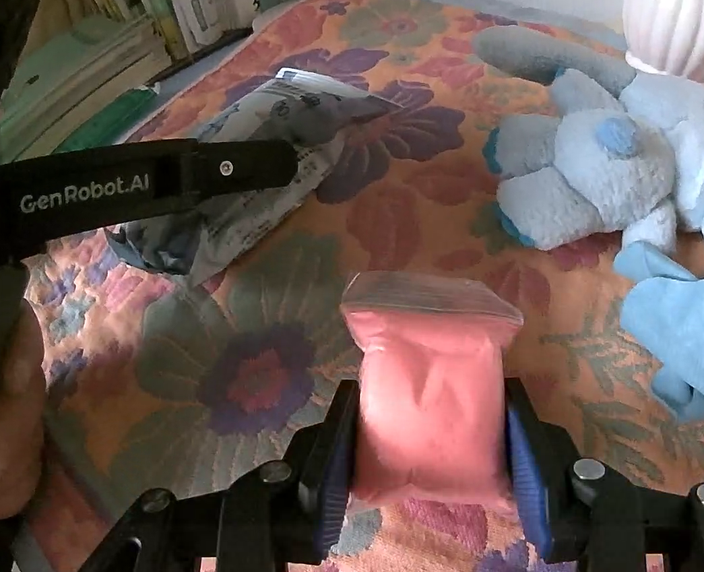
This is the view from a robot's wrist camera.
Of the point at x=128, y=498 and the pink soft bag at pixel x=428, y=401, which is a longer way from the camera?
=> The point at x=128, y=498.
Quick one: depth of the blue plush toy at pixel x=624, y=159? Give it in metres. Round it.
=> Approximately 0.12 m.
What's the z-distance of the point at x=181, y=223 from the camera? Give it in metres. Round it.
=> Approximately 0.15 m.
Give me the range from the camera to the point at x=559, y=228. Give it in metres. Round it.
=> Approximately 0.13 m.
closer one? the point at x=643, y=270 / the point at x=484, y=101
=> The point at x=643, y=270.
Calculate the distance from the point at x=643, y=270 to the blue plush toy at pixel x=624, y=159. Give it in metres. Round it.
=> Approximately 0.04 m.
